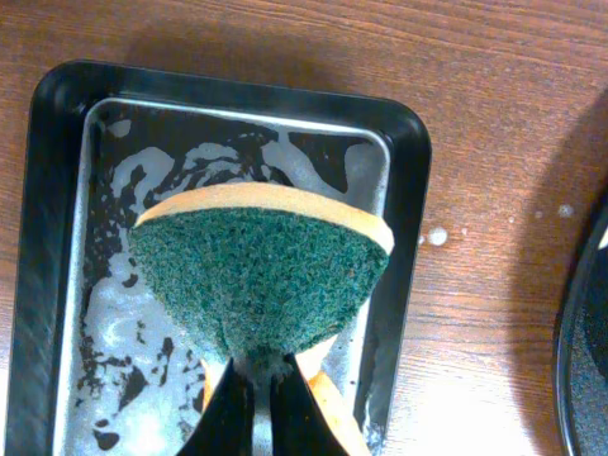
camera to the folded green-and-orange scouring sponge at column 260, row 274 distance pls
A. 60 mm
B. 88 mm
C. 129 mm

B.

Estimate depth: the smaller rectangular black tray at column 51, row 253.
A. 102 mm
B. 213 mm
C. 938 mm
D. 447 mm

B.

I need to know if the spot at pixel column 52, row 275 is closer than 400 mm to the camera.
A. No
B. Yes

B.

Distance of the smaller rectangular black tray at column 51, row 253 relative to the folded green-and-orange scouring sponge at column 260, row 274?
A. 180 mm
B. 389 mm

A.

